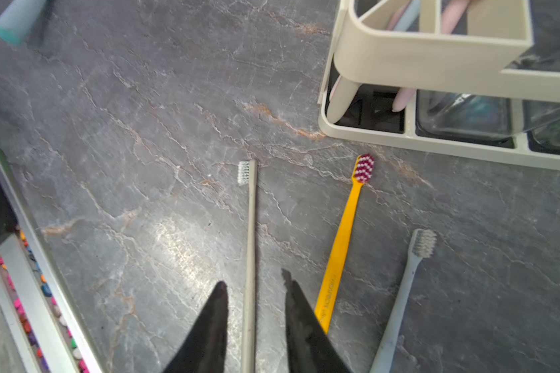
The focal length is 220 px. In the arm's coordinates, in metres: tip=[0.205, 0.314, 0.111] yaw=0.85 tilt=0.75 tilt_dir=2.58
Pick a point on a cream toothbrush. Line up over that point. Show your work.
Cream toothbrush: pixel (247, 169)
Spot straight below the gripper: (273, 267)
Error right in the picture: about -0.023 m
Error up in the picture: about 0.081 m
Picture right, in the arm's axes = (cos(yaw), sin(yaw)) = (cos(0.85), sin(0.85)) = (0.660, 0.751)
Picture up, in the arm's axes = (-sin(yaw), cos(yaw)) = (-0.751, 0.660)
Move = error right * picture right + error up * picture up = -0.023 * (0.660, 0.751) + 0.081 * (-0.751, 0.660) = (-0.076, 0.036) m
New position = tip + move = (0.205, 0.314) + (-0.076, 0.036) = (0.129, 0.350) m
Distance to move = sqrt((-0.076)^2 + 0.036^2) = 0.084 m
Lined up before the move (within 0.02 m)? 0.084 >= 0.02, so no
